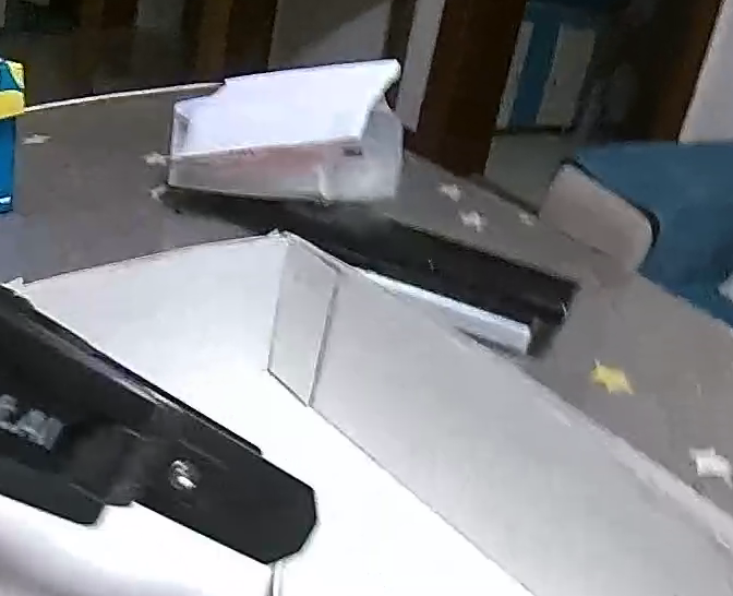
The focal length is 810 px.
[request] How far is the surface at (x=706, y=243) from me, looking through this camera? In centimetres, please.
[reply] 133.9 cm or so.
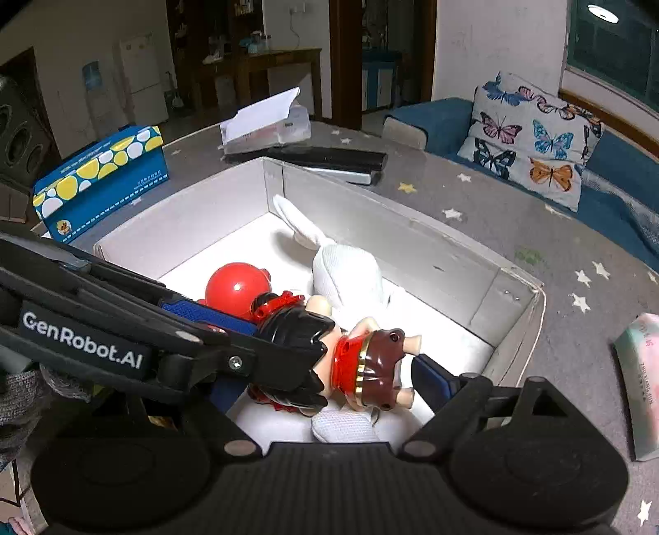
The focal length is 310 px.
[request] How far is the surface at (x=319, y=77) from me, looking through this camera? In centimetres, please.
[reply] 209.6 cm or so.
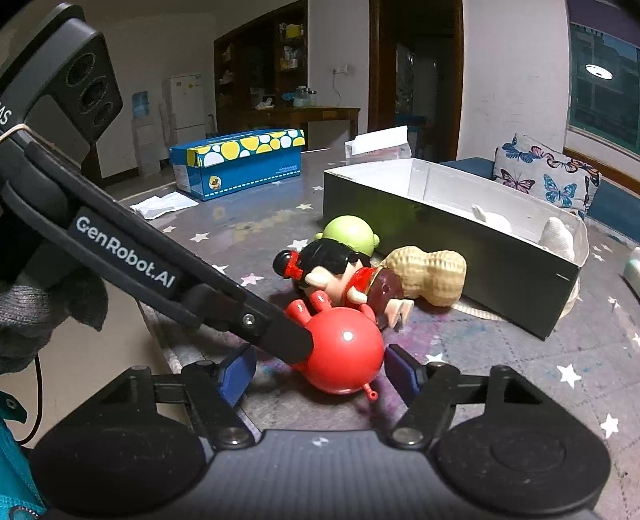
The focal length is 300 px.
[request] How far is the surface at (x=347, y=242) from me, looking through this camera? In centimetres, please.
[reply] 25.7 cm or so.
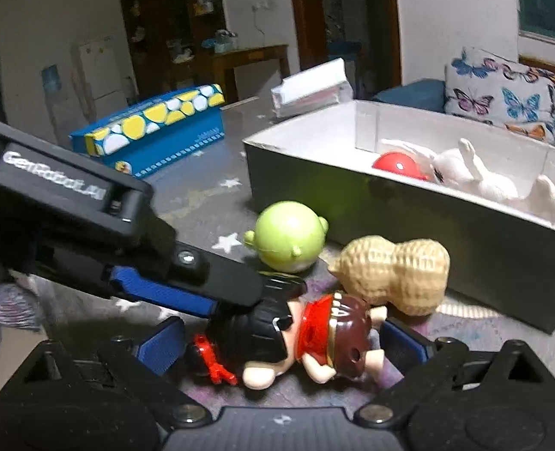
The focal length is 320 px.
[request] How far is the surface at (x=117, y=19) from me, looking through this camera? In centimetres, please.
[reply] 352.8 cm or so.
